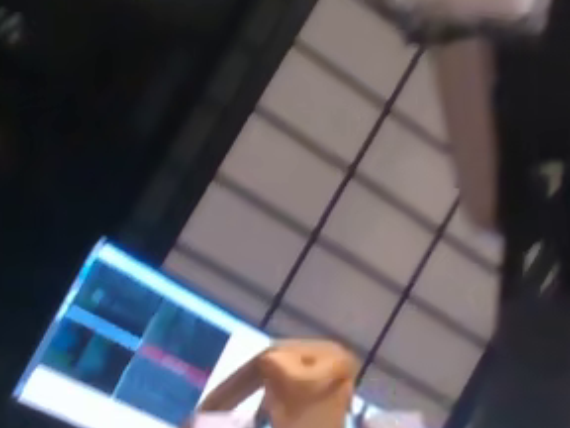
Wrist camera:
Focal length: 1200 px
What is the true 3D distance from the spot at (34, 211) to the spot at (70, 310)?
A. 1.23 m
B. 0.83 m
B
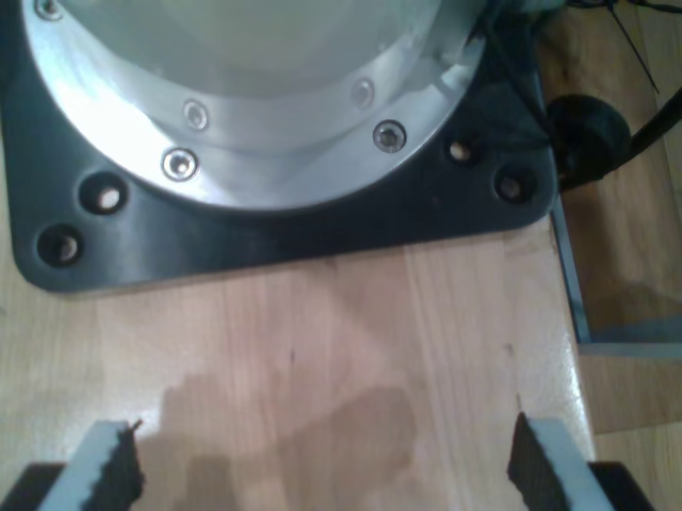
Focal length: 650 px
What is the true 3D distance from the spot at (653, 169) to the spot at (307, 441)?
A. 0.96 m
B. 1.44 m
A
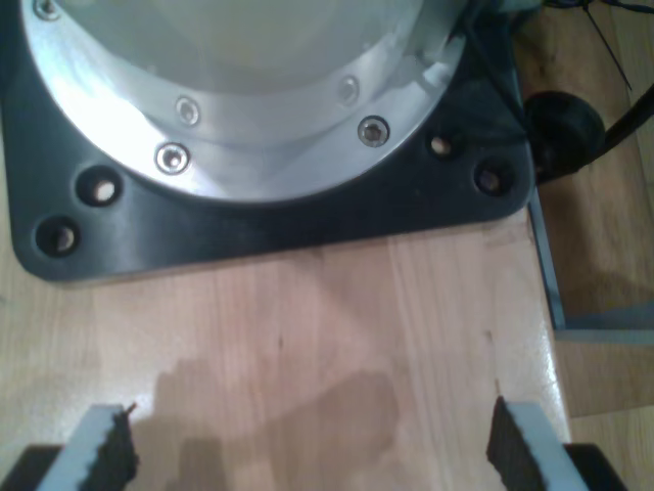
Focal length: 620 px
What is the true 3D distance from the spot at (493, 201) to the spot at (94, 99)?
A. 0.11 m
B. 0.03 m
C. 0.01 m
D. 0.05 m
A
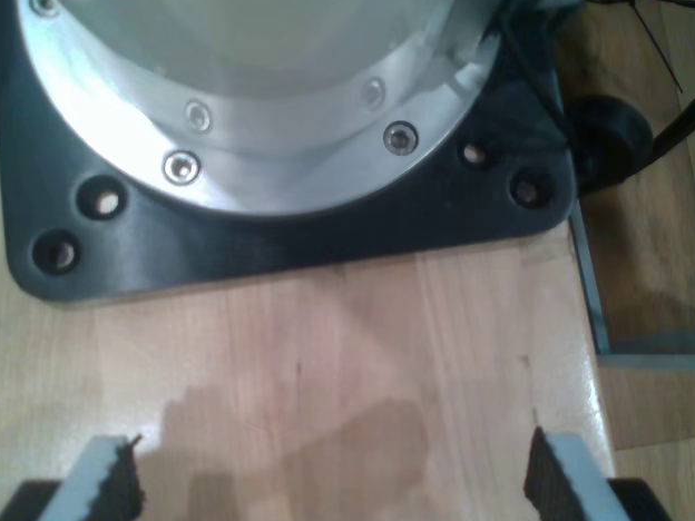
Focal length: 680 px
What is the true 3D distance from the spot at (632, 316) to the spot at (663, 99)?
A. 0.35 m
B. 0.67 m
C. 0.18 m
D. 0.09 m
A
